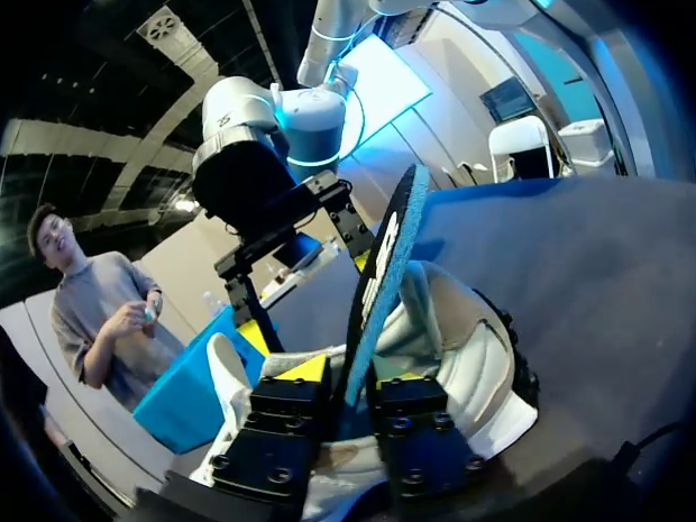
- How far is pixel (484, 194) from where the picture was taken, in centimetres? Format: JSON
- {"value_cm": 43.4}
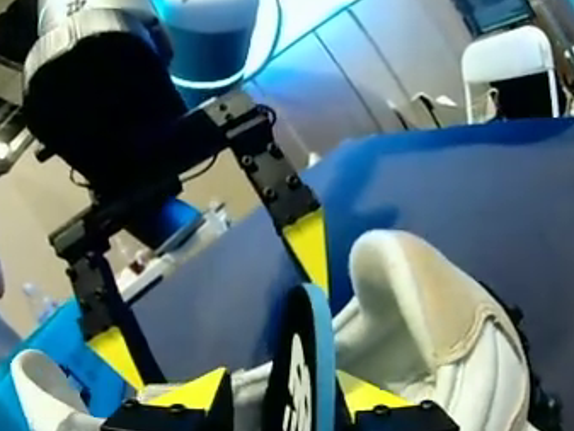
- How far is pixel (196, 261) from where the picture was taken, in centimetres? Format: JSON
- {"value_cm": 82.6}
